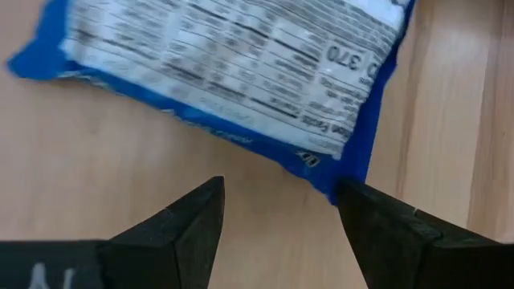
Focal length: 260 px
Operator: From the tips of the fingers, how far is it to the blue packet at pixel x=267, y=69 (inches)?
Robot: 2.0 inches
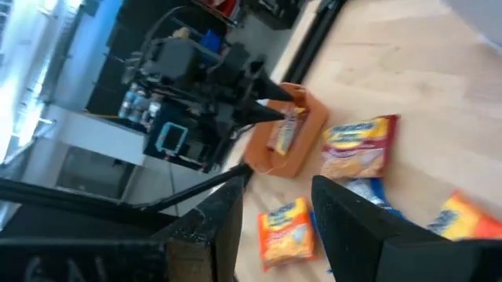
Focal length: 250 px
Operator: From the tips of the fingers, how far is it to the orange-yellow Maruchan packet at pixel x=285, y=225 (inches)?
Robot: 16.3 inches
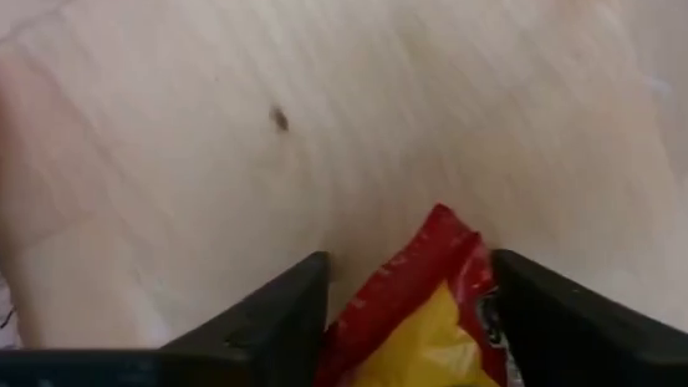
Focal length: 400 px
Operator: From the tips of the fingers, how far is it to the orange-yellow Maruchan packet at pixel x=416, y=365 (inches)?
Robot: 1.3 inches
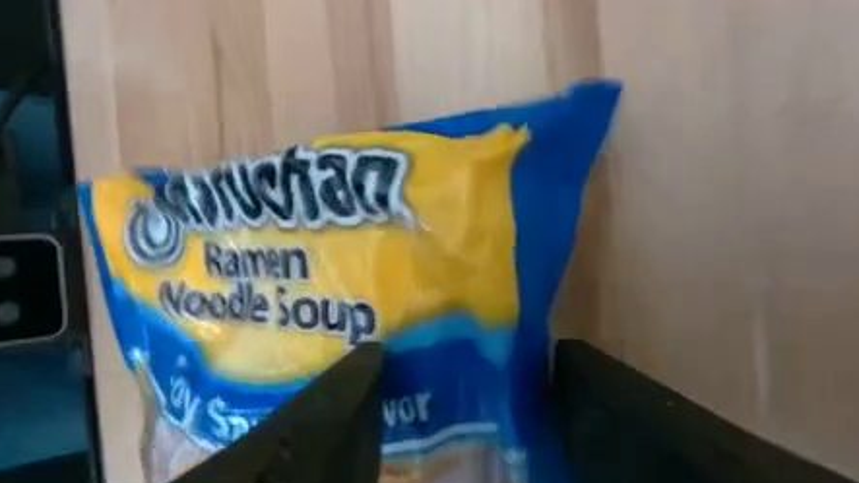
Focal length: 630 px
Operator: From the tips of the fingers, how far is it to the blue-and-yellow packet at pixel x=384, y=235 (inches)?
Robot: 1.1 inches
